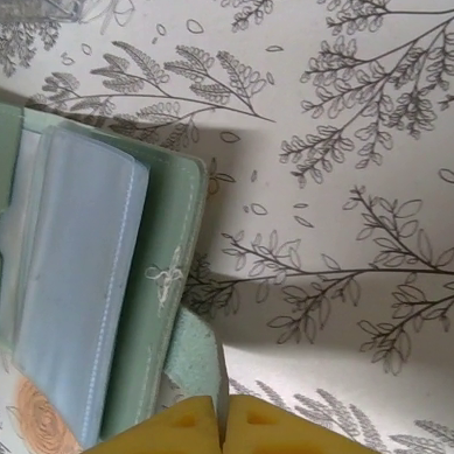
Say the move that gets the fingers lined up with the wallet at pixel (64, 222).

Shift 5.2 centimetres left and 1.3 centimetres up.

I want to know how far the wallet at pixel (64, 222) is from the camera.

Close to 15.6 centimetres.

